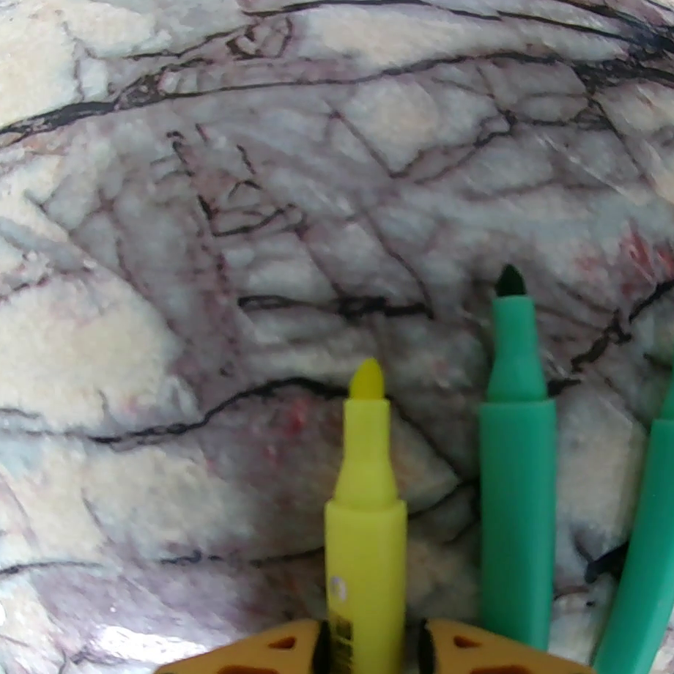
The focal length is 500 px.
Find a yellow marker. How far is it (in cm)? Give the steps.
Pixel: (363, 516)
Edge pixels: (325, 543), (406, 543)
Apparent span = 406 - 325 = 81 px
Actual span: about 1.4 cm
Distance from the camera = focal length * actual span / apparent span = 500 * 1.4 / 81 = 8.6 cm
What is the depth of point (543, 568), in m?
0.084
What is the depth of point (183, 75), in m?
0.096
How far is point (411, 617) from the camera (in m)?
0.095
